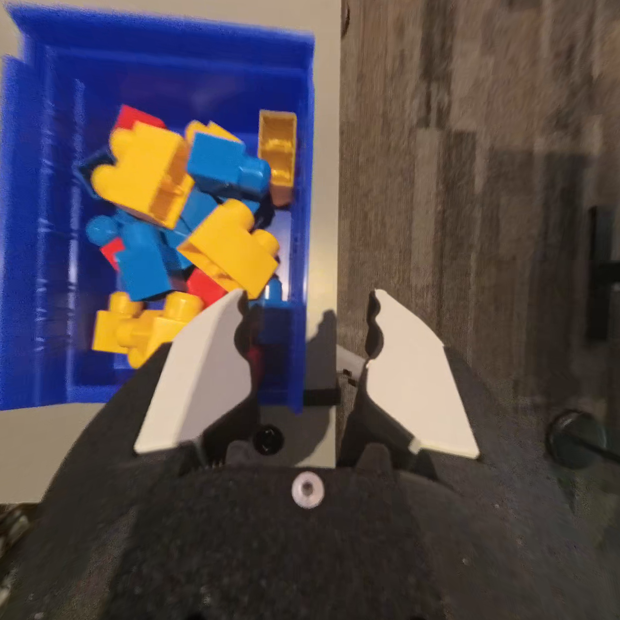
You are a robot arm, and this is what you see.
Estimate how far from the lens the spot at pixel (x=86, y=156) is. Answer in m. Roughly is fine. 0.23 meters
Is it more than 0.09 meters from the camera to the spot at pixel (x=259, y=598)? nope
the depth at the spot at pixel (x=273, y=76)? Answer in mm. 216 millimeters
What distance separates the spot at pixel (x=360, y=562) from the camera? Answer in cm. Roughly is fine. 4 centimeters
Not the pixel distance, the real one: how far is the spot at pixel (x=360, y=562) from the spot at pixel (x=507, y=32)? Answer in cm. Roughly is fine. 175 centimeters
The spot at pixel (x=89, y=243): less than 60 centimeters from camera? yep
